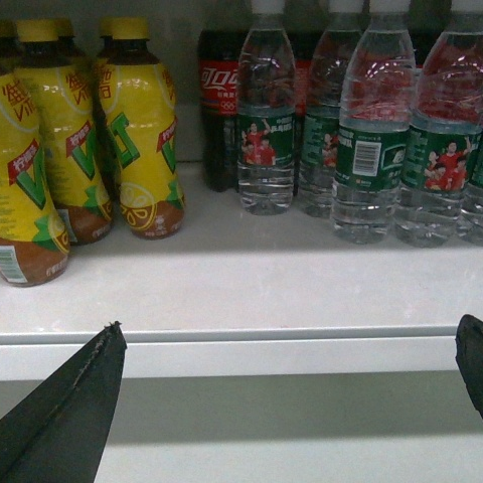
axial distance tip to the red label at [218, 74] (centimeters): 40.1
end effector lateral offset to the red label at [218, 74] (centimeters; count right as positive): -4.3
